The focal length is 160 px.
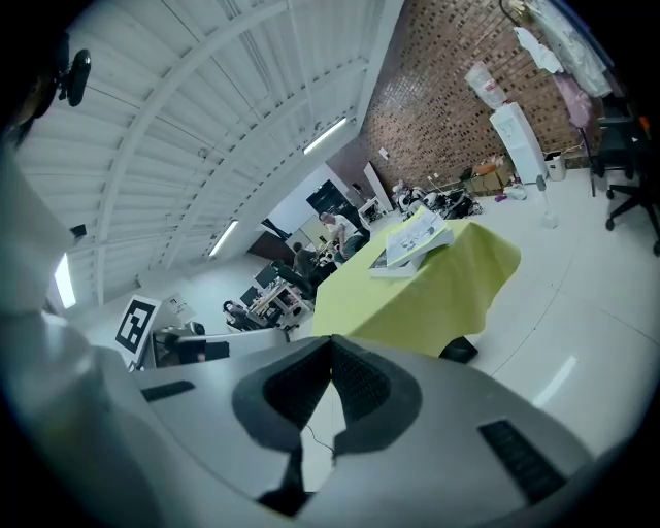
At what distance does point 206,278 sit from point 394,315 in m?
4.449

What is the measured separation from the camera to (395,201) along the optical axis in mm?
4340

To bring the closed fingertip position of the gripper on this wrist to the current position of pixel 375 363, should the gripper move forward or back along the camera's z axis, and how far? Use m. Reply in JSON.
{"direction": "back", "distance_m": 0.037}

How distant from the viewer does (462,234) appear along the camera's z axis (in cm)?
34.8

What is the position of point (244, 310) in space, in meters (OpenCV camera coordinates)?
(-1.453, 0.830, 2.421)

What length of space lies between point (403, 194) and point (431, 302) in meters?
4.018

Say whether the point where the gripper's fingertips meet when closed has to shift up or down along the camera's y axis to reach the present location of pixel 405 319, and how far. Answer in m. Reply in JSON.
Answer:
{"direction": "down", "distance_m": 0.100}

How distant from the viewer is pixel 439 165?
233.6cm

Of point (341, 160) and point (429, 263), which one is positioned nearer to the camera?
point (429, 263)

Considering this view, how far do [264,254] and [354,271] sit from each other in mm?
5578

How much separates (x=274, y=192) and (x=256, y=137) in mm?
2069

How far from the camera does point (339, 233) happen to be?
2583 millimetres

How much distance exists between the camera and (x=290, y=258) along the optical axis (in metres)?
5.772

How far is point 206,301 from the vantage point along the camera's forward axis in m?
2.948

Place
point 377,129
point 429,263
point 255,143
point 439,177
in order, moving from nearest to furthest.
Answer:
point 429,263 < point 255,143 < point 439,177 < point 377,129

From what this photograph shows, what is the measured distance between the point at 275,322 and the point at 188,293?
2.135m

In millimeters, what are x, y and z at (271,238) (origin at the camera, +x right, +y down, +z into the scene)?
(-2171, -882, 5593)

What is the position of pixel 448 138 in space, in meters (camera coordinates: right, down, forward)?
(1.885, -1.978, 1.747)

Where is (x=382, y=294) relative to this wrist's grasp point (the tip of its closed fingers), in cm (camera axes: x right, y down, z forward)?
(15.1, 3.6, 31.0)

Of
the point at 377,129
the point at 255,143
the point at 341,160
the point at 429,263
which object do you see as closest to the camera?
the point at 429,263

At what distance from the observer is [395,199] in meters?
4.313

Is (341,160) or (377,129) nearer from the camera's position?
(377,129)

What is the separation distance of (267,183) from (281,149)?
102.8 cm

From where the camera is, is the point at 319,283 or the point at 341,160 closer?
the point at 319,283

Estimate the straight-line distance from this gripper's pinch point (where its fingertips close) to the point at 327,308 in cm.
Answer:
52.7

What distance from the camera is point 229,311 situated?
2.332 meters

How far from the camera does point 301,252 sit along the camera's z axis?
2601 millimetres
